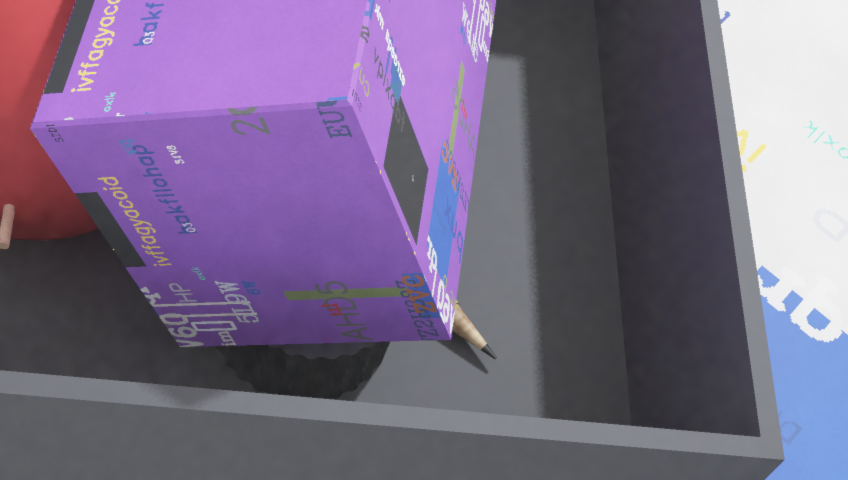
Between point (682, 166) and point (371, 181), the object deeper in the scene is point (682, 166).
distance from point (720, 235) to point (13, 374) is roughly 157 millimeters
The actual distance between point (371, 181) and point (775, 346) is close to 173 millimeters.
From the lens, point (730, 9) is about 474 millimeters away.
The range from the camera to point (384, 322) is 317 millimeters.
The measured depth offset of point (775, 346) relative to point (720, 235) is 72 millimeters.
